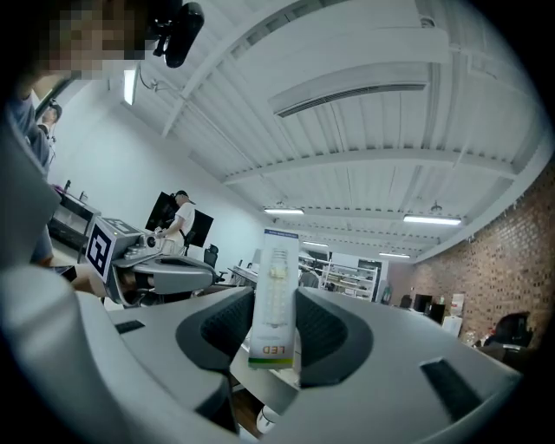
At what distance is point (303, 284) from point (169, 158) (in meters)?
4.04

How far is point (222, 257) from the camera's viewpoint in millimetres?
3251

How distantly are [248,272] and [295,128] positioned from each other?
3.24 m

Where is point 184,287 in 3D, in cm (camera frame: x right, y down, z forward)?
(-10.6, 7.6, 12.2)

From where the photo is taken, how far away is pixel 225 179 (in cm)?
306.7

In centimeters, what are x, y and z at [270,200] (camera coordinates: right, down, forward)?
(-19.3, -57.8, 366.4)

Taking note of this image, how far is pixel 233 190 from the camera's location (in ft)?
11.27

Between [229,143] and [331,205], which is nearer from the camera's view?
[229,143]

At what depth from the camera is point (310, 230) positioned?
4459 mm

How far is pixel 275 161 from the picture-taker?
2.22 m

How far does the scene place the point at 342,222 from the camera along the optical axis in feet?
11.62

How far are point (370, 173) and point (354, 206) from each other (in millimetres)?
1110

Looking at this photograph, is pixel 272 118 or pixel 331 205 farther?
pixel 331 205

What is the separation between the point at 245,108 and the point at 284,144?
735 millimetres

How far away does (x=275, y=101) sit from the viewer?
3.091 feet

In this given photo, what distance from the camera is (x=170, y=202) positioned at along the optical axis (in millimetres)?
1884

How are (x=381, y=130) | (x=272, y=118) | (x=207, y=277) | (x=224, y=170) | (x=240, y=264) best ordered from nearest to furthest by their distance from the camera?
1. (x=207, y=277)
2. (x=381, y=130)
3. (x=272, y=118)
4. (x=224, y=170)
5. (x=240, y=264)

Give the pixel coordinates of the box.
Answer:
(276, 286)
